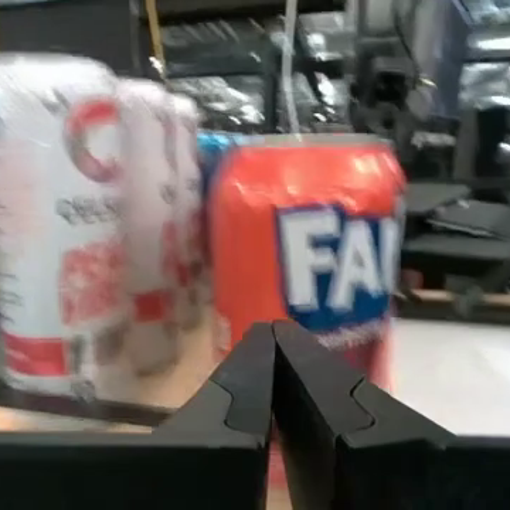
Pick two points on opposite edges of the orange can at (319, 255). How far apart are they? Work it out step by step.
Actual span ≈ 6.1 cm
Endpoints: (212, 246), (398, 262)
Apparent span = √((398 − 212)² + (262 − 246)²) = 187 px
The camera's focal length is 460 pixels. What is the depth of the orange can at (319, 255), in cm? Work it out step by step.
Depth = focal length × actual span ÷ apparent span = 460 × 6.1 ÷ 187 = 15.0 cm
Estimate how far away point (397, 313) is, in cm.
72.8
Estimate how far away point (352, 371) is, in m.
0.077
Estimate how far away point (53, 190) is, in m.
0.170
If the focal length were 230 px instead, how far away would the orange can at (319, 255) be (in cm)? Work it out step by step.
Depth = focal length × actual span ÷ apparent span = 230 × 6.1 ÷ 187 = 7.5 cm
